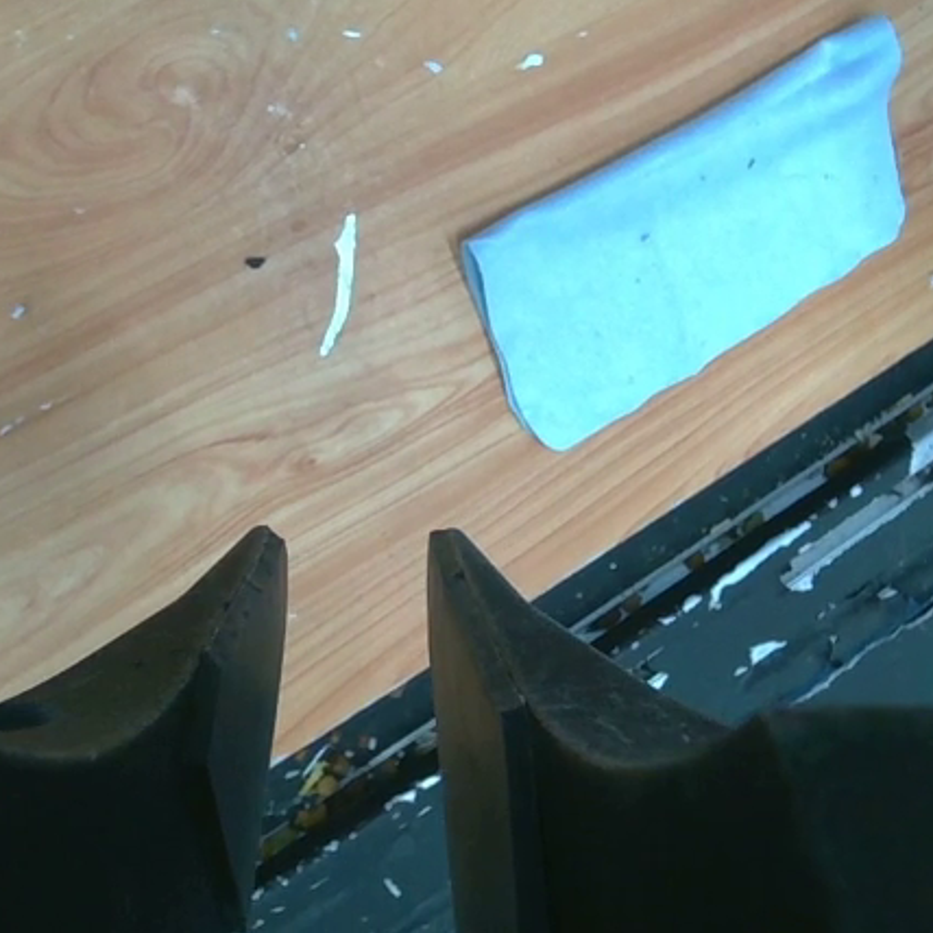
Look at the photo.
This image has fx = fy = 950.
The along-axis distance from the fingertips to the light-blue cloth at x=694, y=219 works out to 0.127 meters.
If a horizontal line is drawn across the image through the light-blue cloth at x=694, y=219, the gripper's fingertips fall below it.
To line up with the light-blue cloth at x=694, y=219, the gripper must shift right.
